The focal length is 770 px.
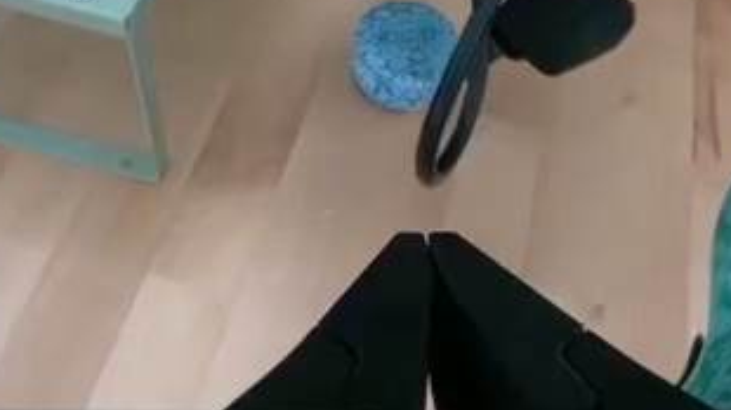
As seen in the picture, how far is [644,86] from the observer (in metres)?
0.497

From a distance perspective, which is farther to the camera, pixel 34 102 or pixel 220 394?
pixel 34 102

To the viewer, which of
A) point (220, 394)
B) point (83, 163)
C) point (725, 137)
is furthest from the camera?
point (725, 137)

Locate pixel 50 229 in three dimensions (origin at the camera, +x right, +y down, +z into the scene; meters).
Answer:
(-0.162, 0.012, 0.391)

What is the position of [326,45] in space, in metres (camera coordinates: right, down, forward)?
(-0.025, -0.100, 0.473)

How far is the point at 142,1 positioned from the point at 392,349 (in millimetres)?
267

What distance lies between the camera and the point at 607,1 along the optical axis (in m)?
0.332

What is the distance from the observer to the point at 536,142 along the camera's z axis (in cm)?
46.3

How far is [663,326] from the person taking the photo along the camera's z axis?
418mm

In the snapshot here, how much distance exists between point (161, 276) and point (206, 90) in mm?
118

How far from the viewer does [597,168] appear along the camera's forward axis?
1.509 feet

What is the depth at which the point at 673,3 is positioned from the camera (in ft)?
1.759

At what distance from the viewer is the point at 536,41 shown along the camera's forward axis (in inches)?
12.77

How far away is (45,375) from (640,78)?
15.44 inches

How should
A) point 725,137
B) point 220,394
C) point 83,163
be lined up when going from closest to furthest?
point 220,394 < point 83,163 < point 725,137

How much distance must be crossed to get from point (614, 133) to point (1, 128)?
36.0 cm

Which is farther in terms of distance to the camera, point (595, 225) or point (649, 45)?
point (649, 45)

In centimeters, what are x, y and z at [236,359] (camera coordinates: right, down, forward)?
(-6.3, 7.4, 37.7)

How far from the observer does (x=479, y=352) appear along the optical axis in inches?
3.01

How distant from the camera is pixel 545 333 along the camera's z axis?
0.246 feet

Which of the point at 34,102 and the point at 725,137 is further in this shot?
the point at 725,137

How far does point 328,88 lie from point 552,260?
16.4cm

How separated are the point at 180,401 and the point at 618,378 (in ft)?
1.068
